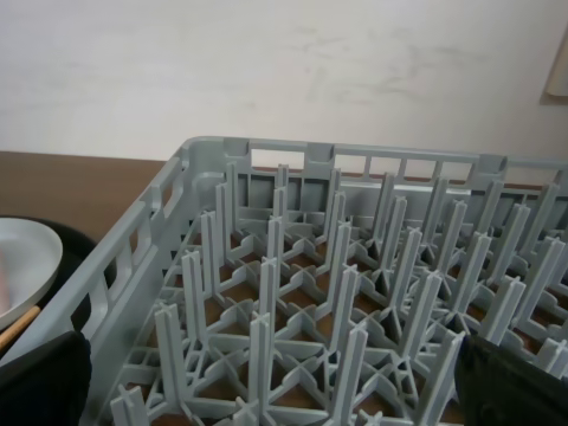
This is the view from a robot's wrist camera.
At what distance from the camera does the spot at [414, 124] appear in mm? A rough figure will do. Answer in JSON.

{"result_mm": 590}

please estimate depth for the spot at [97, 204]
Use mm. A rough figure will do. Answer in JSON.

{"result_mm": 497}

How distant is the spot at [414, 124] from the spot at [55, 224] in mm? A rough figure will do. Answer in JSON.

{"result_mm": 506}

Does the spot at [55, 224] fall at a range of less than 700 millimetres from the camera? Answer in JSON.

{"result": true}

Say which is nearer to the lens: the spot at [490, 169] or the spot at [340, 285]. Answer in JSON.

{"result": "spot at [340, 285]"}

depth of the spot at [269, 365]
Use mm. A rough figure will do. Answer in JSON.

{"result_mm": 236}

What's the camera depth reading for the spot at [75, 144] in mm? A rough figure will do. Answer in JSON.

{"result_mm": 628}

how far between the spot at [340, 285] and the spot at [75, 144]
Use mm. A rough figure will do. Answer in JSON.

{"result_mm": 556}

